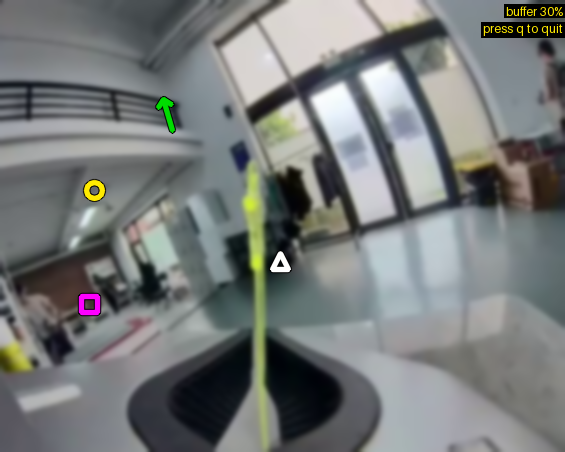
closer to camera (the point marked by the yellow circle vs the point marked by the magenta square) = point marked by the yellow circle
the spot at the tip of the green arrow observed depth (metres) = 2.93
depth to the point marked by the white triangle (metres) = 2.90
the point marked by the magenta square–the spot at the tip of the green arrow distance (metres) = 6.15
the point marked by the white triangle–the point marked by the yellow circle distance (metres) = 3.62
